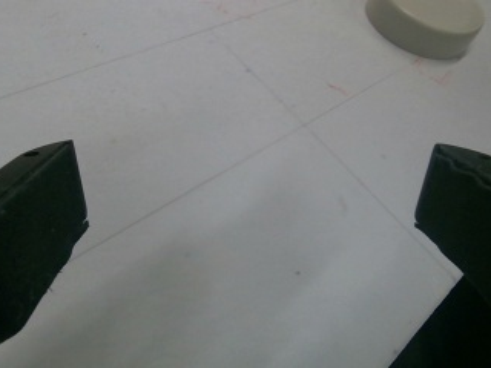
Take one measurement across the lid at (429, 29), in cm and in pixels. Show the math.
Real size: about 7.2 cm
Opposite edges: (376, 29), (481, 29)
Apparent size = 481 - 376 = 105 px
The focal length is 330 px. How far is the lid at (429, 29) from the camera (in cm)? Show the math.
Distance from the camera = focal length * real size / apparent size = 330 * 7.2 / 105 = 22.6 cm
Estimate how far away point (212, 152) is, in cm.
16.6
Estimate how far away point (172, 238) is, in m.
0.139
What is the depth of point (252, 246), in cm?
14.5
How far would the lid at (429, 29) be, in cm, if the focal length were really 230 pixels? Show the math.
Distance from the camera = focal length * real size / apparent size = 230 * 7.2 / 105 = 15.8 cm
